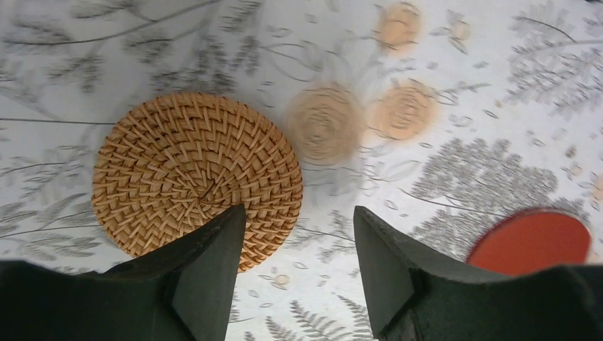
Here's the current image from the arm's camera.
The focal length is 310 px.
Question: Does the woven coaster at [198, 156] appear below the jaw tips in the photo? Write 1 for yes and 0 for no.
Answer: 0.

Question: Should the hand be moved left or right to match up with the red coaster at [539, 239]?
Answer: From what I can see, right.

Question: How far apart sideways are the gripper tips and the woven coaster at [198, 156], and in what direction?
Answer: Roughly 45 millimetres left for the woven coaster at [198, 156].

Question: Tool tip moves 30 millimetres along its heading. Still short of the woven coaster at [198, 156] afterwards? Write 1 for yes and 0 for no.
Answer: 0

